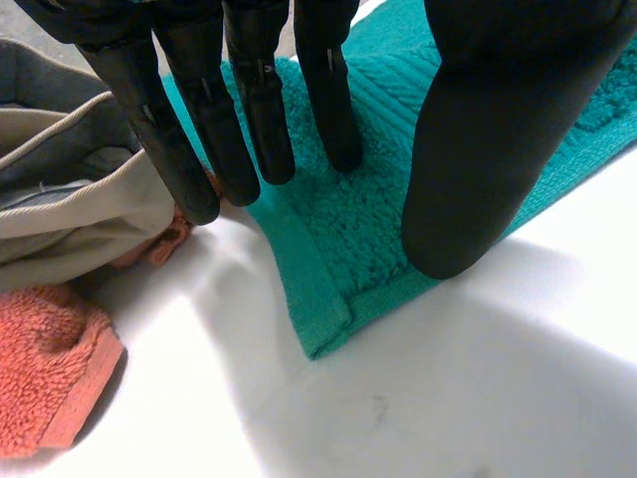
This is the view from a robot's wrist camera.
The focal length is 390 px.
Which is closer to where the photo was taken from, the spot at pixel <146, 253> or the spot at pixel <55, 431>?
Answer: spot at pixel <55, 431>
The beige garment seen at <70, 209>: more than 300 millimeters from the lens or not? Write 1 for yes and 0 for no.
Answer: 0
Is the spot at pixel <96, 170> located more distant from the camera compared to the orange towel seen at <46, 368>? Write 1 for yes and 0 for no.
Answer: 1
